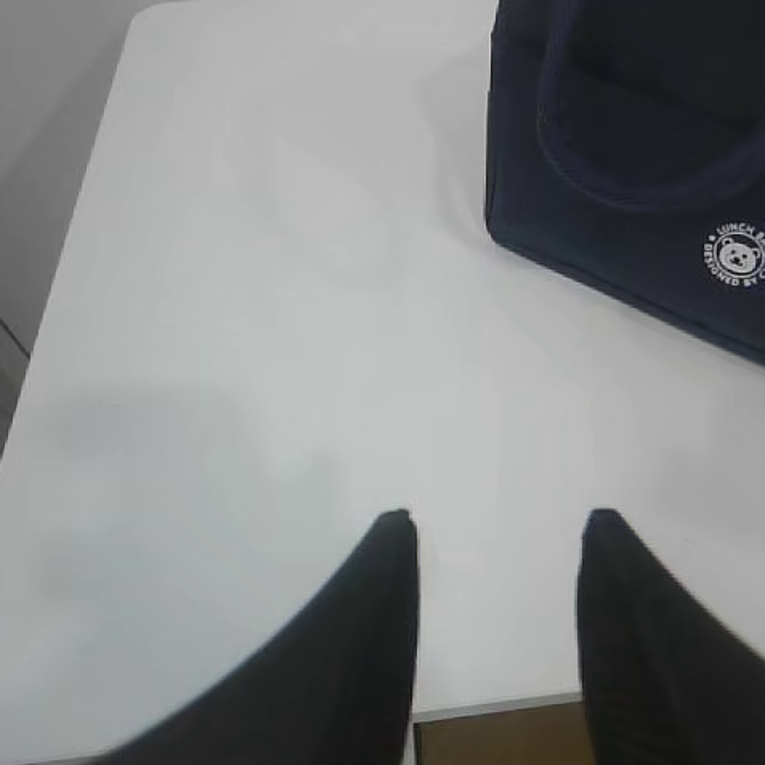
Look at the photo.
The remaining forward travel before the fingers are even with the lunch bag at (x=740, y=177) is 25.6 cm.
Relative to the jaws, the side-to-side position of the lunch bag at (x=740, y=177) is 10.9 cm right.
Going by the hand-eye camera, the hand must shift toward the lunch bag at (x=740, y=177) up.
